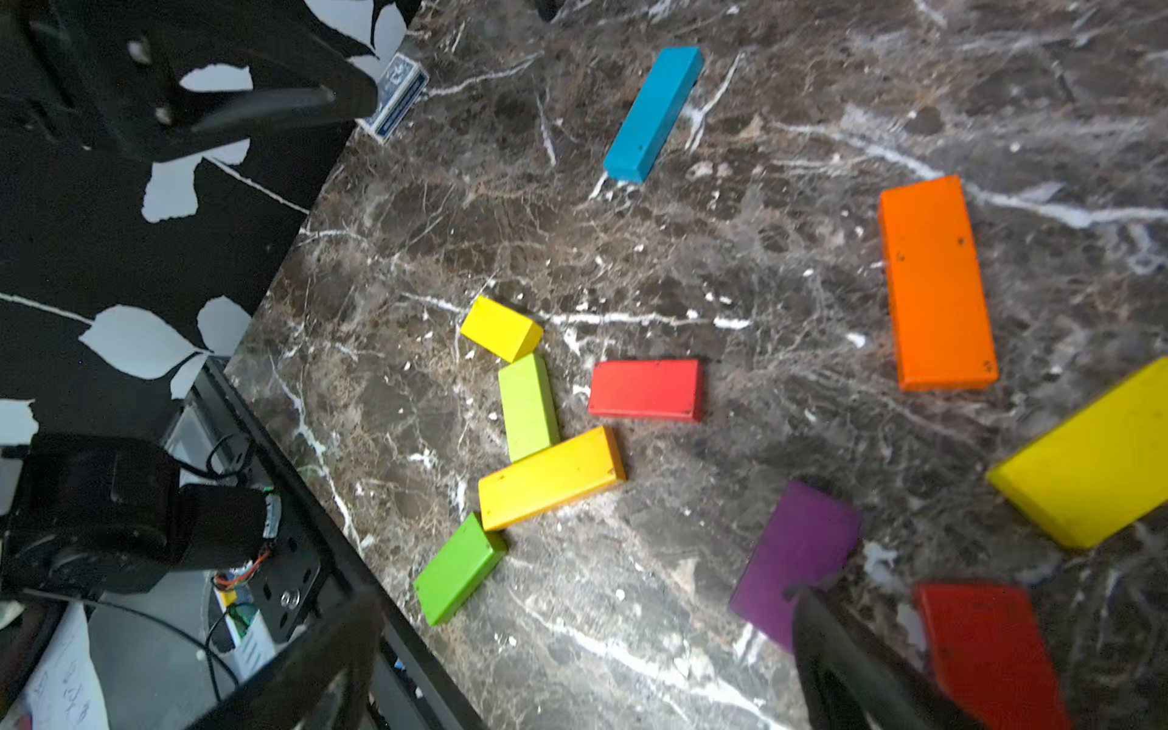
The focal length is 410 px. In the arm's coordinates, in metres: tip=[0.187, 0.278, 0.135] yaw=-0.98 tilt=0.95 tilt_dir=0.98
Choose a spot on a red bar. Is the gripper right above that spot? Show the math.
Red bar: pixel (986, 650)
Where the gripper would land: (702, 583)
Offset right in the image ~ 0.095 m
Offset up in the image ~ -0.016 m
Image right, in the arm's axes = (cos(yaw), sin(yaw)) = (cos(-0.98), sin(-0.98)) = (0.557, -0.830)
Image up, in the arm's axes = (-sin(yaw), cos(yaw)) = (0.830, 0.557)
Move = offset right * image right + offset up * image up = 0.095 * (0.557, -0.830) + (-0.016) * (0.830, 0.557) = (0.040, -0.088) m
Goal = tip + move = (0.187, 0.278) + (0.040, -0.088) = (0.227, 0.190) m
Length of the move = sqrt(0.040**2 + (-0.088)**2) = 0.097 m
Lined up (within 0.02 m)? 0.097 >= 0.02, so no
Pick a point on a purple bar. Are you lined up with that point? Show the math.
Purple bar: pixel (796, 556)
Where the gripper would land: (702, 583)
Offset right in the image ~ 0.042 m
Offset up in the image ~ 0.011 m
Image right, in the arm's axes = (cos(yaw), sin(yaw)) = (cos(-0.98), sin(-0.98)) = (0.557, -0.830)
Image up, in the arm's axes = (-sin(yaw), cos(yaw)) = (0.830, 0.557)
Move = offset right * image right + offset up * image up = 0.042 * (0.557, -0.830) + 0.011 * (0.830, 0.557) = (0.033, -0.029) m
Goal = tip + move = (0.187, 0.278) + (0.033, -0.029) = (0.220, 0.249) m
Length of the move = sqrt(0.033**2 + (-0.029)**2) = 0.044 m
Lined up (within 0.02 m)? 0.044 >= 0.02, so no
